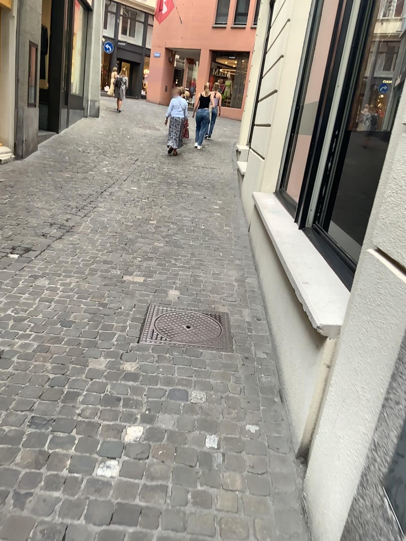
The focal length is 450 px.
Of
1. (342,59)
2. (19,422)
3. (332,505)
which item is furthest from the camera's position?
(342,59)

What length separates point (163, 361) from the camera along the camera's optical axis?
8.54 feet

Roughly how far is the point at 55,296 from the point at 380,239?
244 centimetres

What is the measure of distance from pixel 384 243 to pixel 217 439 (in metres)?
1.15

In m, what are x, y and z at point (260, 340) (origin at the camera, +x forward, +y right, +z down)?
(2.97, 0.38, 0.50)

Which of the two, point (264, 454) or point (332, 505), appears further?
point (264, 454)

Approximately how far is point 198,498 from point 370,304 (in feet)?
3.21

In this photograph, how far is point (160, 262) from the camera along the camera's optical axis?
4.18 m

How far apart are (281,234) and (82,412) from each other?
181 cm

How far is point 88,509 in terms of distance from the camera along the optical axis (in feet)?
5.24

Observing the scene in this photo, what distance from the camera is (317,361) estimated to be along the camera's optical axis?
6.59 feet

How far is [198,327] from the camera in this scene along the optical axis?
306cm

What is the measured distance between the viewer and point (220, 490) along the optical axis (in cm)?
176

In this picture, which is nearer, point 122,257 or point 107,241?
point 122,257

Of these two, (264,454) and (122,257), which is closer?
(264,454)

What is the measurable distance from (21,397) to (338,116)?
8.90ft

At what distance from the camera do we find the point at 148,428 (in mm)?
2029

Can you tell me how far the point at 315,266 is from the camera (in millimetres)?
2451

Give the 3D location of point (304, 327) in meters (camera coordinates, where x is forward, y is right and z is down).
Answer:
(2.28, 0.52, 0.32)

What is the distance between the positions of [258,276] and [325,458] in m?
2.42

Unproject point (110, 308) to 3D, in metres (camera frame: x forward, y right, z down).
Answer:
(3.16, -0.65, 0.31)

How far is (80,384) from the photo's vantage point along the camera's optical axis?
2.28 m

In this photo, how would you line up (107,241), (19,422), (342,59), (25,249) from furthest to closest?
(107,241), (25,249), (342,59), (19,422)
